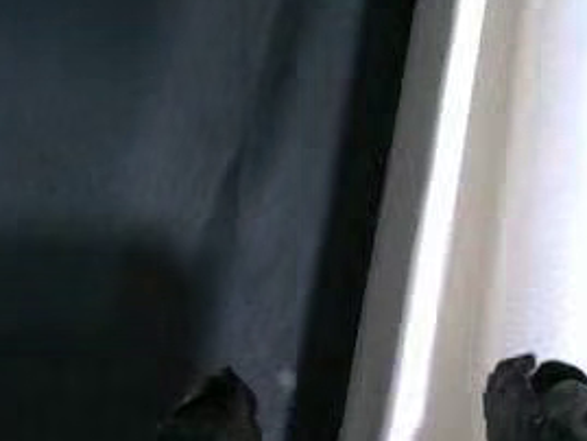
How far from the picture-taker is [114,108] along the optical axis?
0.148 m

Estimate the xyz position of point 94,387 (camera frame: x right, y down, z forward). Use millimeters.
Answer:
(-31, 26, 137)

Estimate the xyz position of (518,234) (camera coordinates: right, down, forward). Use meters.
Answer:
(0.033, 0.002, 0.130)

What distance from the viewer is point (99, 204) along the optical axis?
144mm

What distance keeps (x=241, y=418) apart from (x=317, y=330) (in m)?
0.052

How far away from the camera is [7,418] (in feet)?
0.439

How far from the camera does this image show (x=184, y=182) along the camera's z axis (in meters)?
0.146

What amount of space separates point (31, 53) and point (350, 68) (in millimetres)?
52

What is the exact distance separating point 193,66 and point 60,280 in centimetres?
4.2

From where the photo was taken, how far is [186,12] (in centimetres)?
15.2

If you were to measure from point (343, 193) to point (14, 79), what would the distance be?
0.185 ft

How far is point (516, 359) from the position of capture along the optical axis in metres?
0.103

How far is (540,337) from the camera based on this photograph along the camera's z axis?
0.123 meters

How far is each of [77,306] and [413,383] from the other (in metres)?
0.056

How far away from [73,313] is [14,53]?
0.044 m

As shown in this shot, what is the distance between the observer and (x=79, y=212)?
143 mm

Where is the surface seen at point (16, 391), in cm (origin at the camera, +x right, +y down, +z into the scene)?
(-4.3, 2.7, 13.5)

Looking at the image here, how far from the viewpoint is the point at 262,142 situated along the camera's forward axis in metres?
0.148
